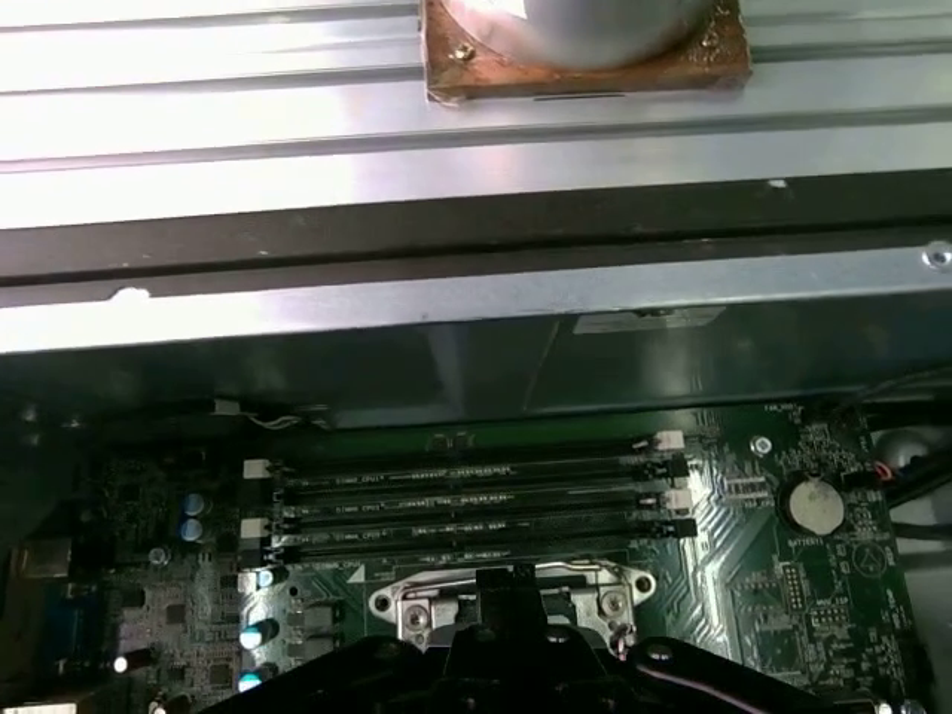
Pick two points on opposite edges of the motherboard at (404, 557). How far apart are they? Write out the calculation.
Actual size: about 28.9 cm
Endpoints: (113, 562), (895, 551)
Size in pixels = sqrt((895 - 113)^2 + (562 - 551)^2) = 782 px
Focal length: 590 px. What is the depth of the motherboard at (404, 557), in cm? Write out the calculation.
Distance = focal length * actual size / size in pixels = 590 * 28.9 / 782 = 21.8 cm
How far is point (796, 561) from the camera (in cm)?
21.5
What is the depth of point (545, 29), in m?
0.27
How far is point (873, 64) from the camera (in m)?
0.29
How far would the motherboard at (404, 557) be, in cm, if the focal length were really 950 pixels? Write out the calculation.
Distance = focal length * actual size / size in pixels = 950 * 28.9 / 782 = 35.1 cm
